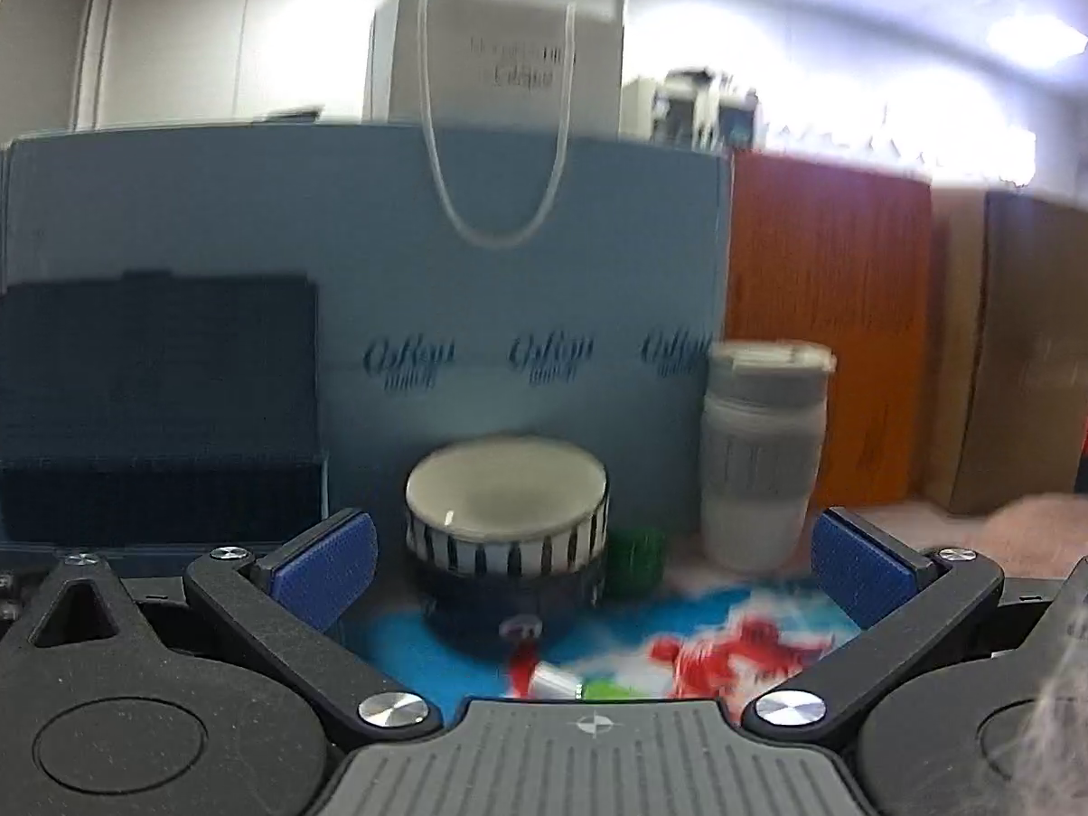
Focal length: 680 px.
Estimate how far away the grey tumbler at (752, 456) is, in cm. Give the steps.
Real size ≈ 7.6 cm
Endpoints: (699, 449), (819, 465)
Apparent size = √((819 - 699)² + (465 - 449)²) = 121 px
Distance = focal length × real size / apparent size = 680 × 7.6 / 121 = 42.7 cm
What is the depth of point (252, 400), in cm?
32.3
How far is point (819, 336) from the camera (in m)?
0.498
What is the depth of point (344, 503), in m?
0.370
